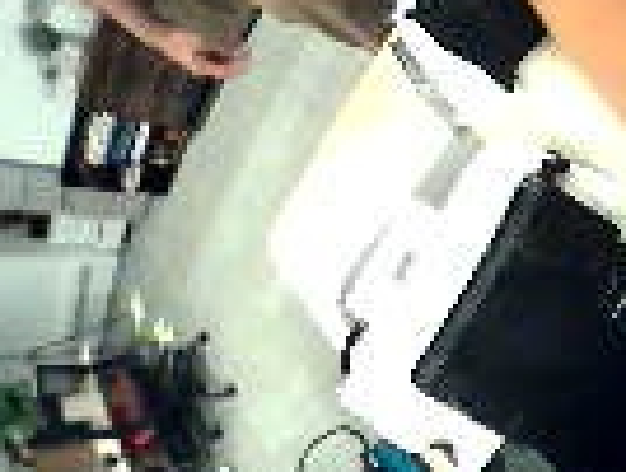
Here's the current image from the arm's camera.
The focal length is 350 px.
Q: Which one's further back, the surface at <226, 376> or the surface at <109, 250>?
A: The surface at <109, 250>.
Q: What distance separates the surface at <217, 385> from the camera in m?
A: 2.11 metres.
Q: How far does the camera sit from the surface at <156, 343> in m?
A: 2.74 metres.
